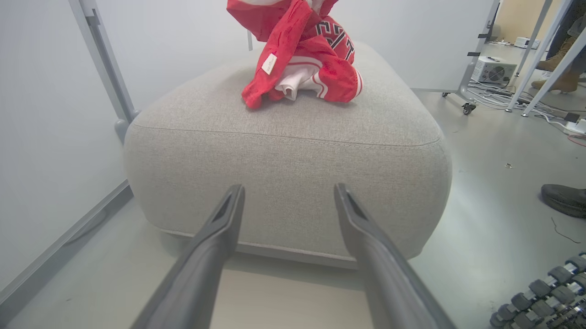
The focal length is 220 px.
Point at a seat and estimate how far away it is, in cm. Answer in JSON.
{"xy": [283, 160], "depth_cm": 31.5}
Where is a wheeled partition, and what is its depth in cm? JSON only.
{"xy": [467, 105], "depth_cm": 121.2}
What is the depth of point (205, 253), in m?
0.072
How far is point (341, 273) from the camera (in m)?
0.505
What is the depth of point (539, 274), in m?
0.485
